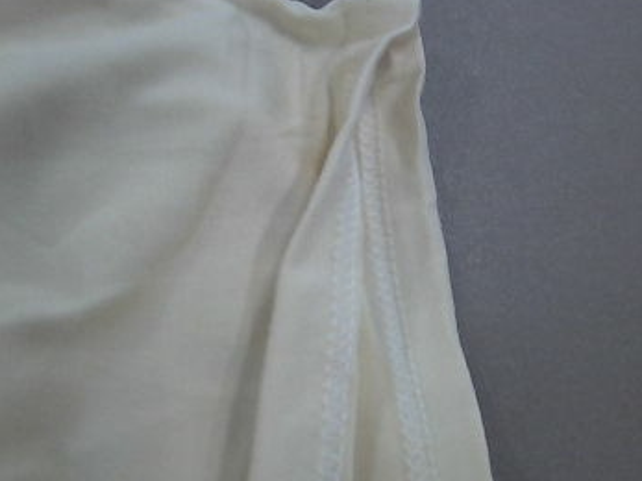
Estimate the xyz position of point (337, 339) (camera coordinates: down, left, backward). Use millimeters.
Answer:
(23, -4, -199)

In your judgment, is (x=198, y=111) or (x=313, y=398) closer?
(x=313, y=398)

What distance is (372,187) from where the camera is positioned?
224 millimetres

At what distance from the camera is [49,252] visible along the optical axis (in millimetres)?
197

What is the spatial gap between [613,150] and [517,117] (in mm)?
30

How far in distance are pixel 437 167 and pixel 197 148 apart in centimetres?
6.7

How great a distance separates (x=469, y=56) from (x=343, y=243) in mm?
78

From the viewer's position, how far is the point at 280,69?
0.235m

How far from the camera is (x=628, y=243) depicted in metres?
0.234

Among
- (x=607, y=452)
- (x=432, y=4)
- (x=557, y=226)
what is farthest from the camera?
(x=432, y=4)

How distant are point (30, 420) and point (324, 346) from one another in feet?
0.216

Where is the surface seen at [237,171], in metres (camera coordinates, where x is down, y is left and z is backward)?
(-0.017, 0.021, -0.215)

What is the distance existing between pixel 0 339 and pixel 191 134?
0.066 metres

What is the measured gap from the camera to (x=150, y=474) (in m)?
0.185

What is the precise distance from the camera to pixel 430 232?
22.1 centimetres

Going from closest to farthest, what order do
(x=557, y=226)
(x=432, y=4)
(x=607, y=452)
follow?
(x=607, y=452), (x=557, y=226), (x=432, y=4)

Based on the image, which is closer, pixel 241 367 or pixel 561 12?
pixel 241 367

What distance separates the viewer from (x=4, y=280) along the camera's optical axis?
0.634 ft

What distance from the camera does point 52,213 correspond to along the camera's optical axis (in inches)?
7.93

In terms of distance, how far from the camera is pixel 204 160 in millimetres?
211

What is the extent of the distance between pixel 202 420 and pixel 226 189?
57mm

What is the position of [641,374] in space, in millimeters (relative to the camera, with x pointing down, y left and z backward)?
(35, -84, -219)

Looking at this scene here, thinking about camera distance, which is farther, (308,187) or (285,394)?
(308,187)
